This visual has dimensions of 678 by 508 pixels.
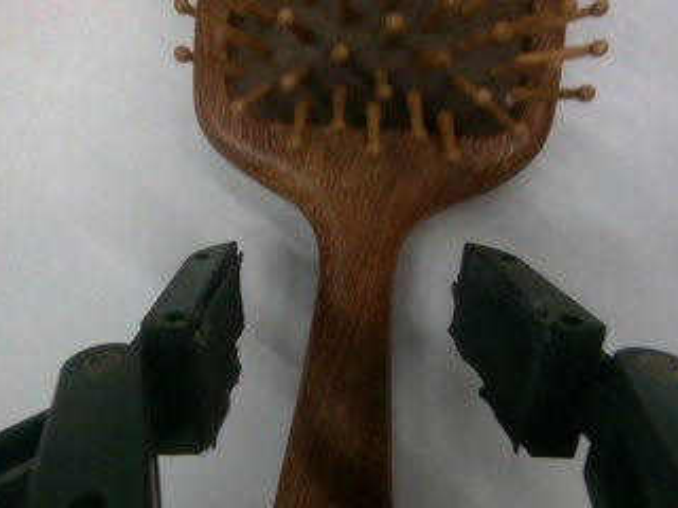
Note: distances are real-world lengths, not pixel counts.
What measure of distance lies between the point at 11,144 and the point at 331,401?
0.103 m

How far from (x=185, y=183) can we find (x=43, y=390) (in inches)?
2.58

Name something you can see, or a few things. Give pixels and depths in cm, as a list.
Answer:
- hairbrush [363,191]: 9.1 cm

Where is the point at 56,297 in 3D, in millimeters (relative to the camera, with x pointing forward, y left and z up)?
(113, 73, -11)

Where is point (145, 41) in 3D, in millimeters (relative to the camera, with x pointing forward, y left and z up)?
(113, 50, 54)

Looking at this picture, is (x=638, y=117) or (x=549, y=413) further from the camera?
(x=638, y=117)

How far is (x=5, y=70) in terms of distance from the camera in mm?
112

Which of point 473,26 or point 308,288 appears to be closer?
point 473,26

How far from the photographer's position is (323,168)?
8.9 centimetres

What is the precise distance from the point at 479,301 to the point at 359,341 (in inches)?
0.97

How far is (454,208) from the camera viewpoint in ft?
0.388

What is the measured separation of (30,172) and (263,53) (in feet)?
0.248

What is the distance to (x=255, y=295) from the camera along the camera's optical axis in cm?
11.6

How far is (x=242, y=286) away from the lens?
0.380 feet

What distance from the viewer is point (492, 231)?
11.9 centimetres

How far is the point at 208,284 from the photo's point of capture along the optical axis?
76 mm

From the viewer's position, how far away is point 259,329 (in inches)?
4.57

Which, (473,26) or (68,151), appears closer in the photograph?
(473,26)
